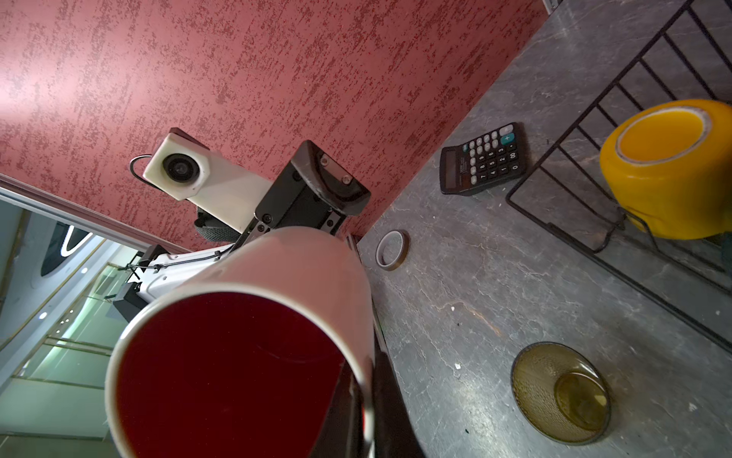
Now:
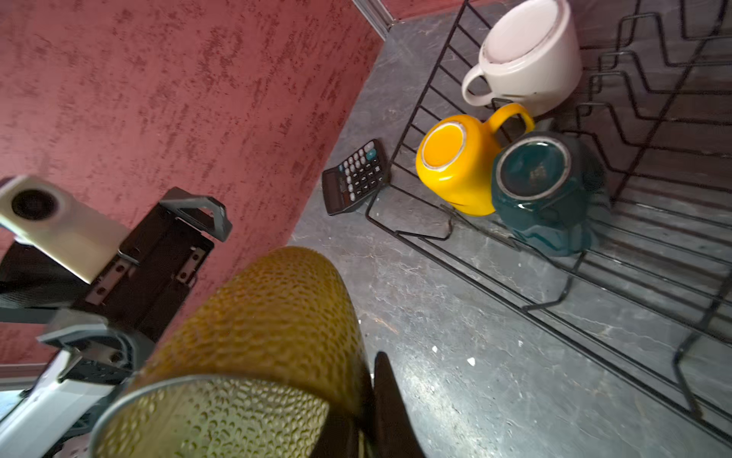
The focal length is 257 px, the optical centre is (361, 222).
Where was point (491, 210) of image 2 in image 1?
[697, 234]
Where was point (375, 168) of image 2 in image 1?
[510, 155]
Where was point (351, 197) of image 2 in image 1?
[472, 180]
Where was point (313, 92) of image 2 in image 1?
[451, 63]
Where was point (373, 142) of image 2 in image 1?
[513, 126]
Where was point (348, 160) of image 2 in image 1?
[475, 141]
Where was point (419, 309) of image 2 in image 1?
[535, 319]
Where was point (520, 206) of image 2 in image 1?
out of view
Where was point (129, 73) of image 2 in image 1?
[297, 22]
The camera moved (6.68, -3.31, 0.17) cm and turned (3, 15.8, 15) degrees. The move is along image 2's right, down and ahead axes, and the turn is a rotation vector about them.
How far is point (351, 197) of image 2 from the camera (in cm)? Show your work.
In image 1: (472, 180)
Lens distortion: small
With the camera's turn undone = (472, 180) rotated by (-3, -15.8, -15) degrees = (384, 180)
Parallax in x = 384 − 351 = 33 px
Pixels from centre = 384 − 361 = 23 px
Depth = (focal length × move right − pixels from centre × move ahead) / parallax = (257 × 6.68 − 23 × 0.17) / 33 = (1716.76 − 3.91) / 33 = 1712.85 / 33 = 51.9 cm
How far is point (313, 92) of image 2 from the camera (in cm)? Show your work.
In image 1: (451, 63)
Lens distortion: small, but non-square pixels can throw off triangulation
Depth ≈ 65.1 cm
